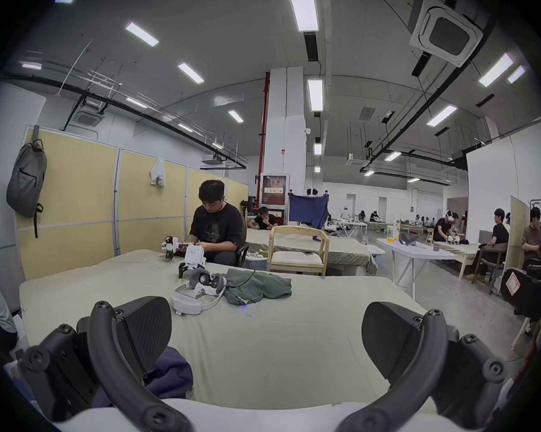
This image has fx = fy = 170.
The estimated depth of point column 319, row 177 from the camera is 8.7 m.
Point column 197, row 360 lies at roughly 0.3 m from the camera.
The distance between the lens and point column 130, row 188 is 1.3 m.
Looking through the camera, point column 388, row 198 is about 7.8 m away.
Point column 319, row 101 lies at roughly 3.2 m from the camera.
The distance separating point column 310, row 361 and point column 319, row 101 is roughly 4.3 m.
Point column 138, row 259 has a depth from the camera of 1.0 m.
